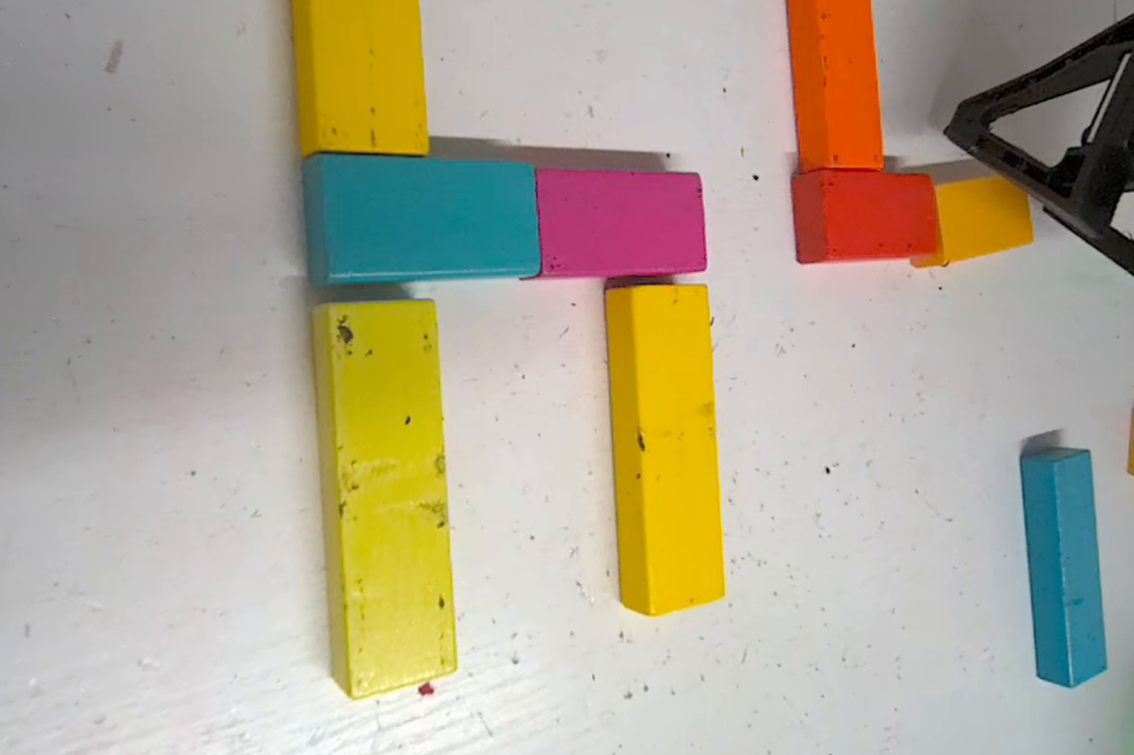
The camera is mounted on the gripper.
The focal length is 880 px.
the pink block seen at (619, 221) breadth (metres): 0.03
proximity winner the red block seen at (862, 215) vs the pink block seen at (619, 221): pink block
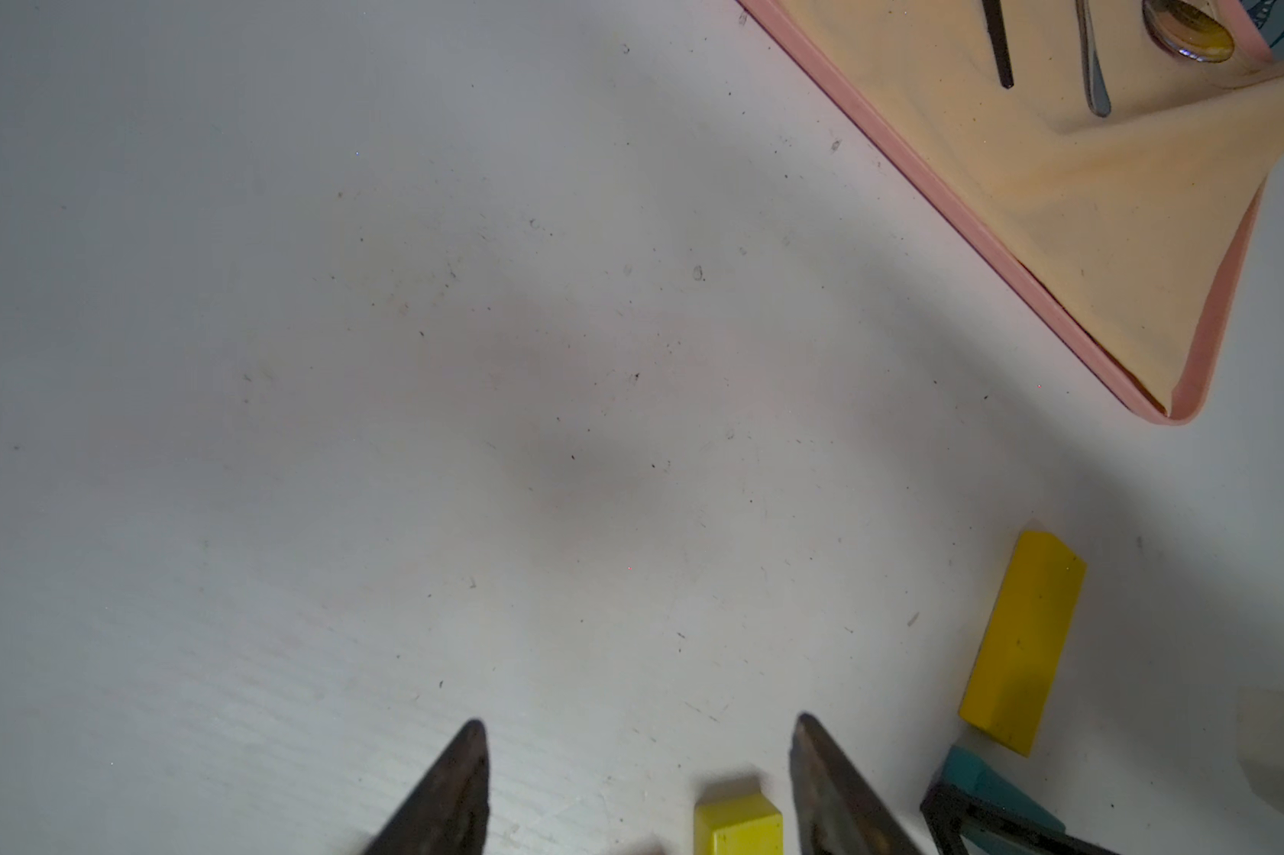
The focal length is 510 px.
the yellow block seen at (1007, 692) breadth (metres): 0.03
